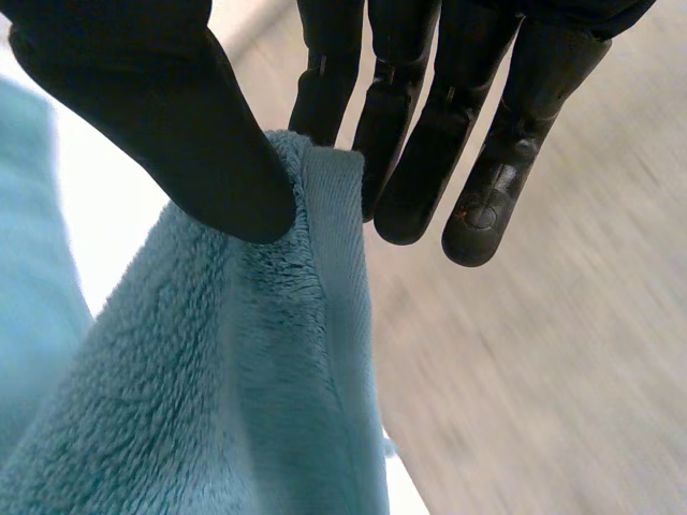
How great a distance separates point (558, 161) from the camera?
50.8cm

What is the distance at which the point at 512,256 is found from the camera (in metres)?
0.513

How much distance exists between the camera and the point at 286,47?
75.2 centimetres

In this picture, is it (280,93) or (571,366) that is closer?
(571,366)

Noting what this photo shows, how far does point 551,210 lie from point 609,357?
17.5cm

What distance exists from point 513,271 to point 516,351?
94 mm

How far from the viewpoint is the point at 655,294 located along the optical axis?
17.37 inches

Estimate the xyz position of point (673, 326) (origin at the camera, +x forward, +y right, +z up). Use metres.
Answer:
(0.429, 0.342, -0.075)

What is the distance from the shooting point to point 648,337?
43.7cm

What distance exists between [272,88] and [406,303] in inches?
17.92

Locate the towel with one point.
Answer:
(248,398)

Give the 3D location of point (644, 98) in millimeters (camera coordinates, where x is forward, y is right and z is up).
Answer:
(478, 348, 178)

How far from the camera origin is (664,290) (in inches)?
17.24

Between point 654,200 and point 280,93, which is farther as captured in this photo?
point 280,93

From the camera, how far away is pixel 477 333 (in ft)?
1.694

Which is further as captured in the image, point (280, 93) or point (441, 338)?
point (280, 93)

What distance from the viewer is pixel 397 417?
0.540m

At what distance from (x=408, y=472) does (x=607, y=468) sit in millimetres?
216
